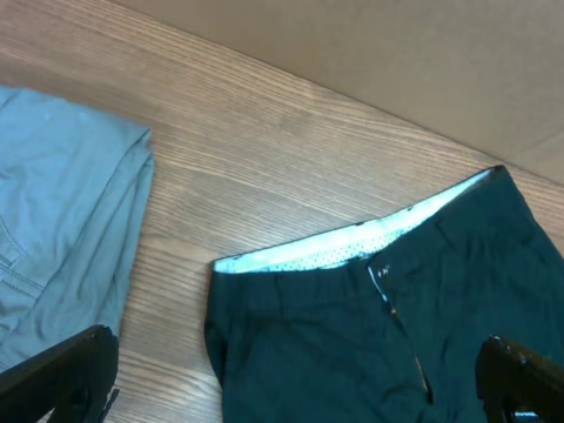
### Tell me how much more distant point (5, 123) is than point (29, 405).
around 0.288 metres

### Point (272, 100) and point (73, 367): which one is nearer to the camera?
point (73, 367)

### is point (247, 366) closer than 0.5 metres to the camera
yes

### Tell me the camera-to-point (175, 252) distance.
around 0.426 metres

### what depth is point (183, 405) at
around 0.390 metres

